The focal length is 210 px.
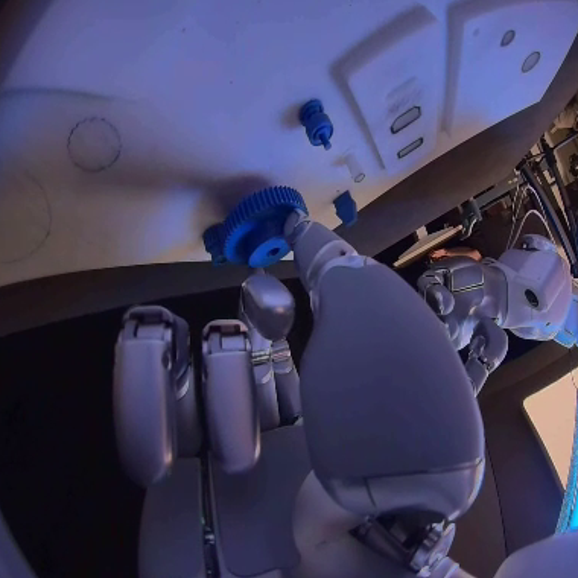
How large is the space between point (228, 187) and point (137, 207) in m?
0.06

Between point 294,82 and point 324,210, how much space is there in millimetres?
132

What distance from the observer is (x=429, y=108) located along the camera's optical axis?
0.318ft

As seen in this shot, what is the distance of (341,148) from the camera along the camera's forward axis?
0.13 m

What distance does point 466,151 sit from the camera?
0.17m

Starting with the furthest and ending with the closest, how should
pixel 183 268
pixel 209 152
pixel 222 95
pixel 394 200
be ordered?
pixel 394 200 → pixel 183 268 → pixel 209 152 → pixel 222 95

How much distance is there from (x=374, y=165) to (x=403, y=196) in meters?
0.13

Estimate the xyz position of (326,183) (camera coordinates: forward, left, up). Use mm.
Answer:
(159, -30, 70)

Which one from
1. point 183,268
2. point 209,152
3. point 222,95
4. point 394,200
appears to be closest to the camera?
point 222,95

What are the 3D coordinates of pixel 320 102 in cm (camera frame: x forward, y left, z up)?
(8.8, -1.4, 7.6)

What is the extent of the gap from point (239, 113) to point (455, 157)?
0.26 m

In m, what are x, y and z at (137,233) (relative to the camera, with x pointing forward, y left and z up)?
(0.112, 0.098, 0.029)

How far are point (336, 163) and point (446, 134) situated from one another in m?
0.11

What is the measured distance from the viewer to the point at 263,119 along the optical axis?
8.8 cm

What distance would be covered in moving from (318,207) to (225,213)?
9.1 centimetres

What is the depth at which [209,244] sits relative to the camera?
0.14 metres

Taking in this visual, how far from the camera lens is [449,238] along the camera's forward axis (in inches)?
44.17

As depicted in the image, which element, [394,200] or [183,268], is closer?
[183,268]

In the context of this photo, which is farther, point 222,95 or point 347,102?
point 347,102

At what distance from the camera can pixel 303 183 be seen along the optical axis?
0.15m

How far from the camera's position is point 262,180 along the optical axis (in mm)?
127

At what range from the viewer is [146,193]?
91mm

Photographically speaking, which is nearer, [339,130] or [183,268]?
[339,130]
